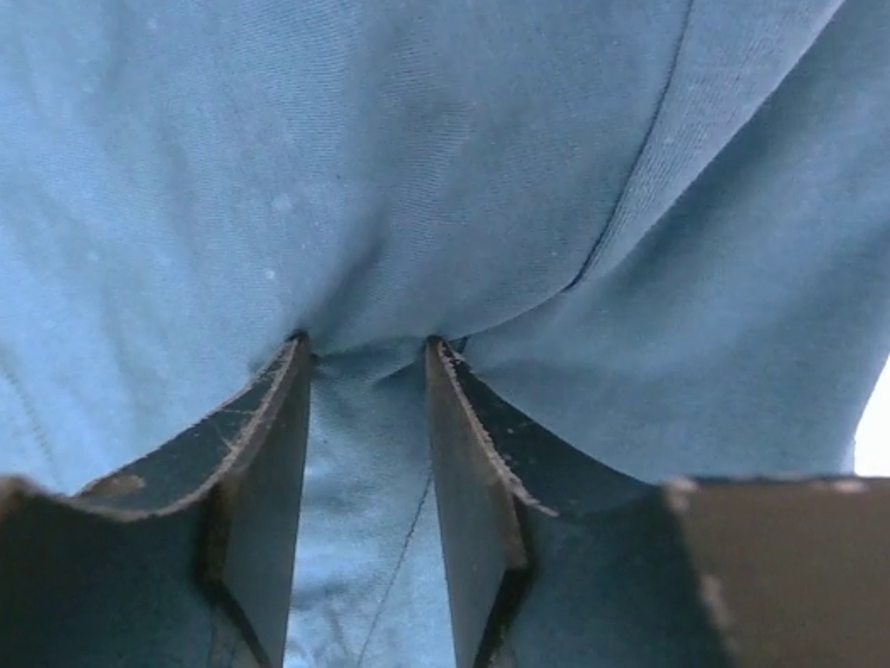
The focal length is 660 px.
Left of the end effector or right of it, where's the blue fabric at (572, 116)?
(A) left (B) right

B

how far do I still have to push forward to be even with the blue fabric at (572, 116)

0.018 m

